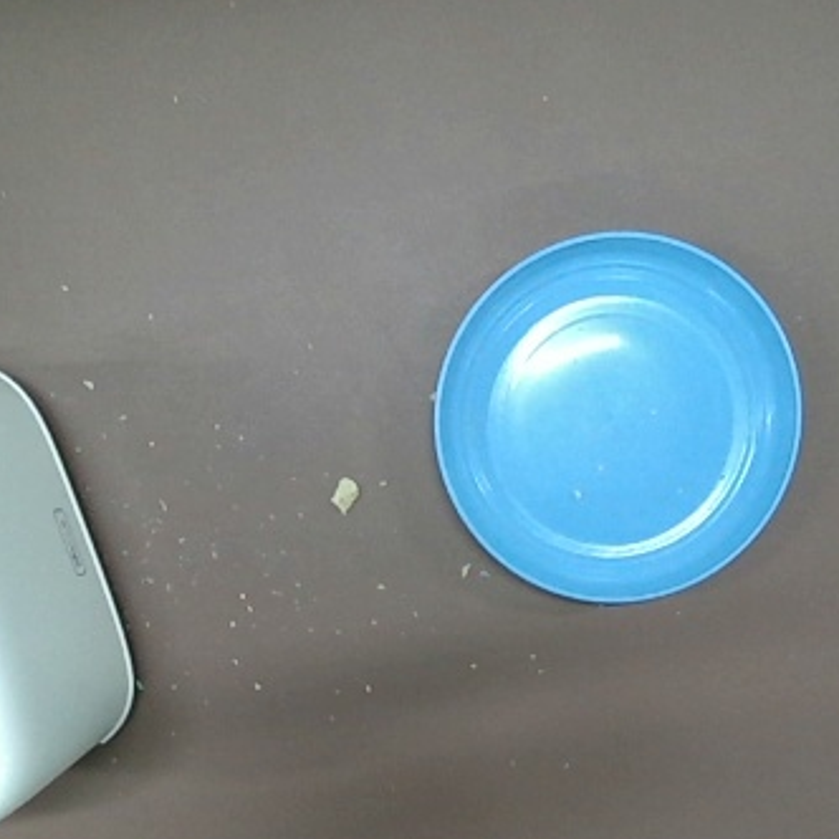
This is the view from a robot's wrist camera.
Which side, right or left, should the arm veer to avoid clipping the blue plate near column 615, row 403? Answer: left
If an object at the centre and the blue plate near column 615, row 403 were listed from left to right, would the blue plate near column 615, row 403 be listed before or after the centre object? Answer: after
